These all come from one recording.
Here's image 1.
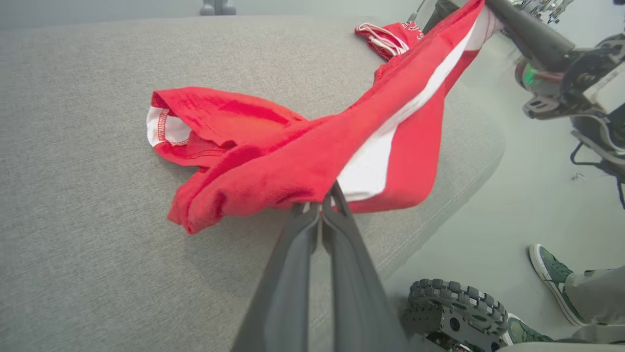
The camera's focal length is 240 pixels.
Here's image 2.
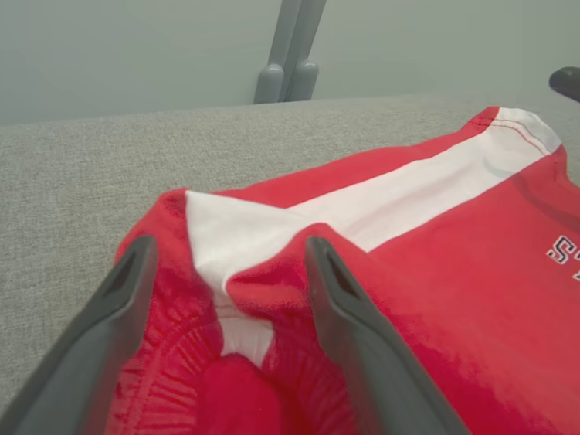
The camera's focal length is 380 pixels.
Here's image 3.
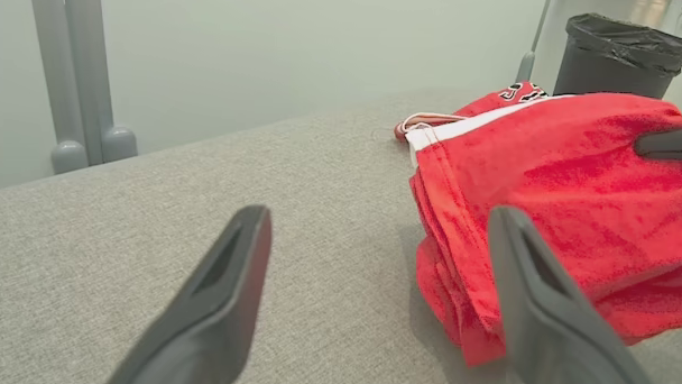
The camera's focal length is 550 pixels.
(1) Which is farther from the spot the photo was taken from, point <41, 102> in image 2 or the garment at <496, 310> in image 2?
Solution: point <41, 102> in image 2
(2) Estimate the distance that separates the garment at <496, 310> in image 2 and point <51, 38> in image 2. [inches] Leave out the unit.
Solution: 19.5
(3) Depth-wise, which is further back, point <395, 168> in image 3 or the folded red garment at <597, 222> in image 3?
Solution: point <395, 168> in image 3
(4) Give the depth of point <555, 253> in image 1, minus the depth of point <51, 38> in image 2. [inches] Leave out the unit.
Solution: 13.1
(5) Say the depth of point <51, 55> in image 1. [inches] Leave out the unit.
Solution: 10.5
